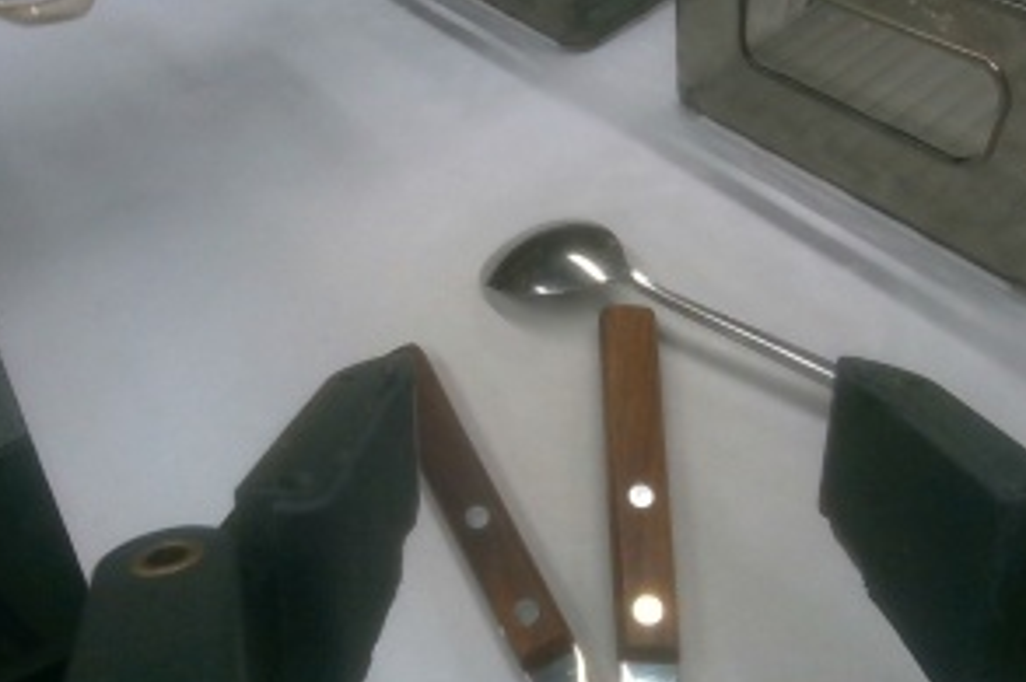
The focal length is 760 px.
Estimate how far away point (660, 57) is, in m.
0.305
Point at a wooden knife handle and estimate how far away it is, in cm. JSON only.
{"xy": [628, 323], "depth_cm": 21.2}
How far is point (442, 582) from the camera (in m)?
0.186
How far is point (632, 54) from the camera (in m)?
0.310
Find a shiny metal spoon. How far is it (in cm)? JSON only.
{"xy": [565, 260], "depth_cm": 23.3}
